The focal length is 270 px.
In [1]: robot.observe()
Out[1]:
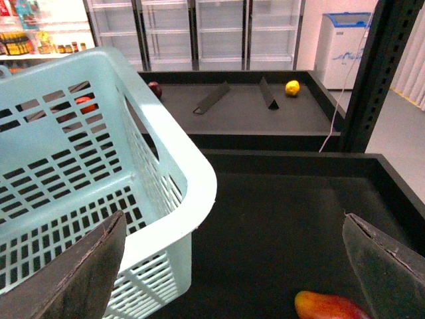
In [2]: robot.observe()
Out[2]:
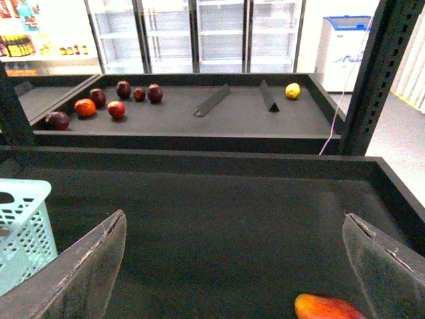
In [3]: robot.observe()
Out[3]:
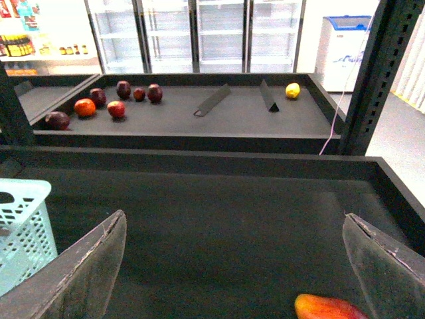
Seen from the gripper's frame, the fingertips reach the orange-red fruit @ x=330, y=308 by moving 0.185 m to the right, 0.353 m down and 0.177 m forward.
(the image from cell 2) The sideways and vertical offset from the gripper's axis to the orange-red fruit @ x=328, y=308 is 0.183 m to the right and 0.353 m down.
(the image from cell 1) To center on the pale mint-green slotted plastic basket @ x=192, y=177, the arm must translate left.
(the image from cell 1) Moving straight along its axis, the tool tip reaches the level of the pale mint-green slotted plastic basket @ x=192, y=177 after 0.066 m.
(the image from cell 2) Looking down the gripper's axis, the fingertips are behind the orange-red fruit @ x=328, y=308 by 0.178 m.
